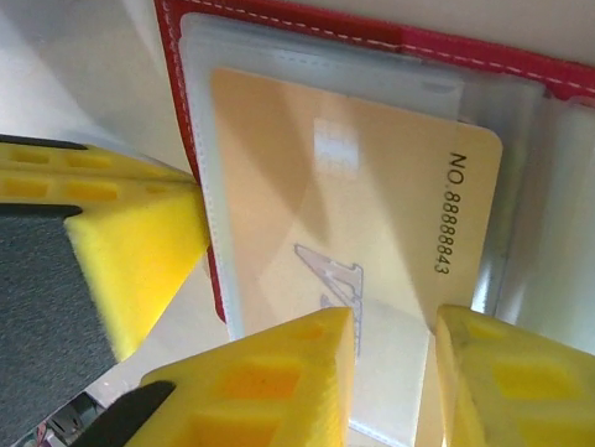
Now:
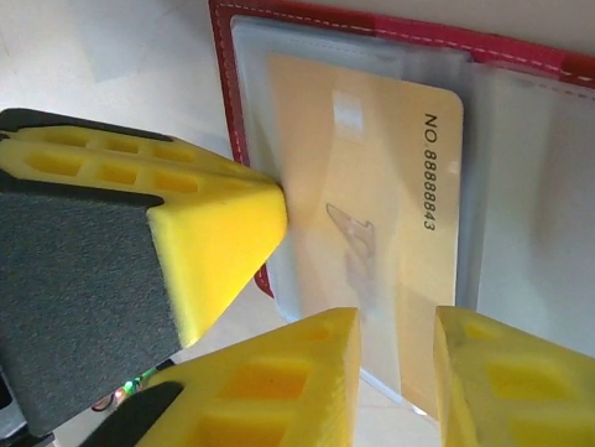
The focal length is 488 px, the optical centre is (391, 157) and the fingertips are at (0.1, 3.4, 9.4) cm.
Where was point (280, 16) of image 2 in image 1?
[258, 19]
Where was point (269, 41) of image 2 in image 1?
[236, 50]
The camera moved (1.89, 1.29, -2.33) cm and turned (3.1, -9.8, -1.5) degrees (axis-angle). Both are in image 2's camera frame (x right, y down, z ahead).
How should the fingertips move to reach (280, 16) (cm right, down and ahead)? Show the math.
Same point in image 1: (258, 19)
Lens distortion: small
Corrected for the turn = (258, 19) rotated by (-3.1, 9.8, 1.5) degrees = (349, 49)
Shift in x = 349 − 280 = 69 px
Pixels from centre = 349 − 391 = -42 px
Depth = (focal length × move right − pixels from centre × move ahead) / shift = (488 × 1.89 − (-42) × (-2.33)) / 69 = (922.32 − 97.86) / 69 = 824.46 / 69 = 11.9 cm
Right of the camera = (x − centre x) × depth / focal length = (280 − 391) × 11.9 / 488 = -2.7 cm
Down from the camera = (y − centre y) × depth / focal length = (16 − 157) × 11.9 / 488 = -3.4 cm
From the fingertips = (right, down, depth) − fingertips = (-2.7, -3.4, 11.9) − (0.1, 3.4, 9.4) = (-2.8, -6.8, 2.5) cm
If I closed now, would that point be between the fingertips? no
